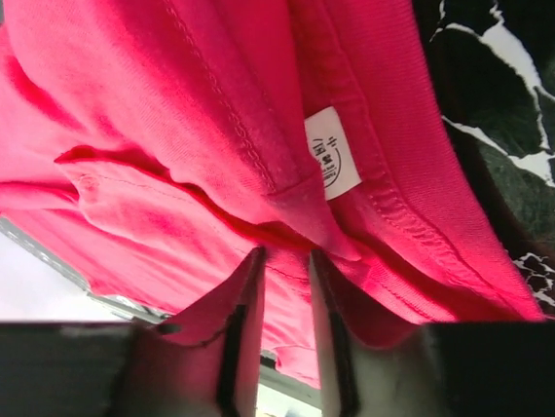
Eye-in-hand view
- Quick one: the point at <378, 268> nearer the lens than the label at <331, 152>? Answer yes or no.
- no
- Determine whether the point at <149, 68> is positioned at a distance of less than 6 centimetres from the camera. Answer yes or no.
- no
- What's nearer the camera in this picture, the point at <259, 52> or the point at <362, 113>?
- the point at <259, 52>
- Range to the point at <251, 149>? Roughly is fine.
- around 9 centimetres
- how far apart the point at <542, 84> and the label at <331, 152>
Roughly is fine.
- around 5 centimetres
